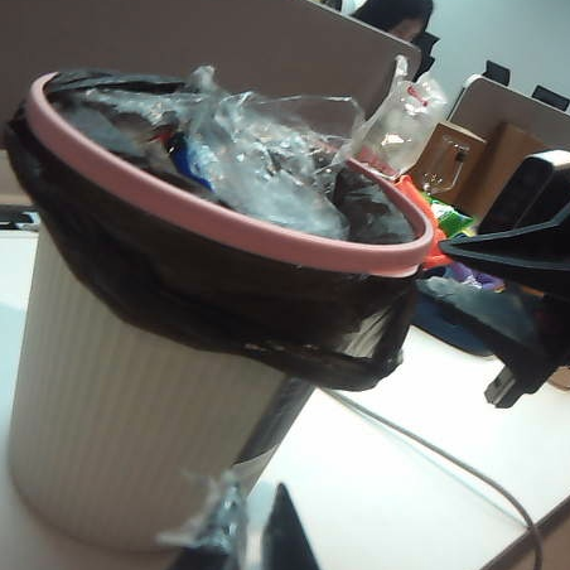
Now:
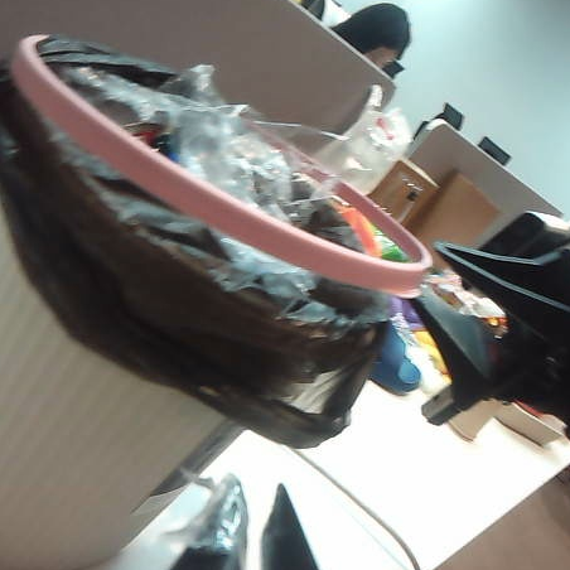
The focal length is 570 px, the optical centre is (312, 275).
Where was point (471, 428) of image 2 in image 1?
[568, 377]
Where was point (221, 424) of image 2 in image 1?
[283, 382]
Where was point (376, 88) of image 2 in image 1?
[400, 58]
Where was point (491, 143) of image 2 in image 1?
[546, 91]
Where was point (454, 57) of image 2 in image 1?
[488, 13]
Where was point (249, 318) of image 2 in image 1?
[272, 271]
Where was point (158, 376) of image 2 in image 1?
[206, 342]
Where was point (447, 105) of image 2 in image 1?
[488, 62]
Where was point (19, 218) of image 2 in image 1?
[59, 225]
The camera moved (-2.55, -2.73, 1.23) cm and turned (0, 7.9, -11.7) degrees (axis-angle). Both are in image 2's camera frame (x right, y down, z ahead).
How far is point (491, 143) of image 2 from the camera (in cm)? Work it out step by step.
Match in image 1: (546, 91)
Lens distortion: small
Corrected for the turn = (546, 91) rotated by (0, -7.9, 11.7) degrees = (489, 141)
Shift in x = 489 - 491 = -2 px, too small to triangulate
Depth by eye ≈ 504.2 cm
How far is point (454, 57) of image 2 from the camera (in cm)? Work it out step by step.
Match in image 1: (488, 13)
Lens distortion: small
Corrected for the turn = (488, 13) rotated by (0, -7.9, 11.7) degrees = (452, 55)
Shift in x = 452 - 454 = -2 px, too small to triangulate
Depth by eye ≈ 541.8 cm
